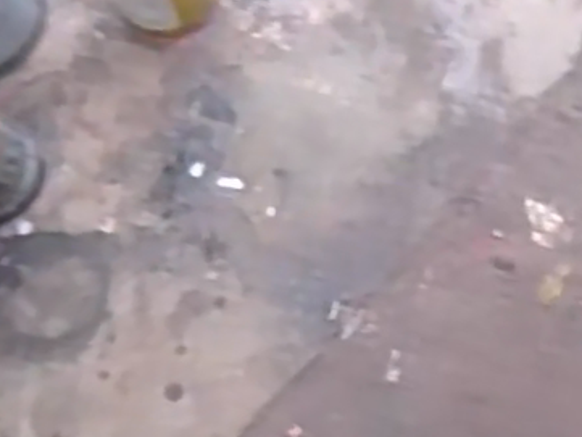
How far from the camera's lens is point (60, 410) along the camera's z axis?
680 mm

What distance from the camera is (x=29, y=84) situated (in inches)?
28.01

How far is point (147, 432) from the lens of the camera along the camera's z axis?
67.1 centimetres

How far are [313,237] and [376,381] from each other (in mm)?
108

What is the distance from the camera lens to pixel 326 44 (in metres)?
0.70

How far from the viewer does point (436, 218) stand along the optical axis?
681 millimetres

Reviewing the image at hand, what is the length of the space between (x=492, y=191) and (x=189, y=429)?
10.41 inches

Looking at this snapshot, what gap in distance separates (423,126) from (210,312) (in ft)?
0.65

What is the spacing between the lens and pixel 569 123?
0.69 metres

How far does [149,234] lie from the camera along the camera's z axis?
691 millimetres

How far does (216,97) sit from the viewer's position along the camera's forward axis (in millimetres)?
698

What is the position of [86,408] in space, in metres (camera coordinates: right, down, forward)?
(-0.137, 0.127, 0.678)

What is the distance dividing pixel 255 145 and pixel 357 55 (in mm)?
99

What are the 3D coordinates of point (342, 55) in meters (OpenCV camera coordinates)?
(0.037, -0.118, 0.700)

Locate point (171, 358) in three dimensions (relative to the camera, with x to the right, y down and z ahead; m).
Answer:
(-0.080, 0.095, 0.678)

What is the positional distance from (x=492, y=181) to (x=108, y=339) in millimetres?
287

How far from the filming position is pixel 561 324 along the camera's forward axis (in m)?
0.67

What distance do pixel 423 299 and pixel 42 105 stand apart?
30.3 centimetres
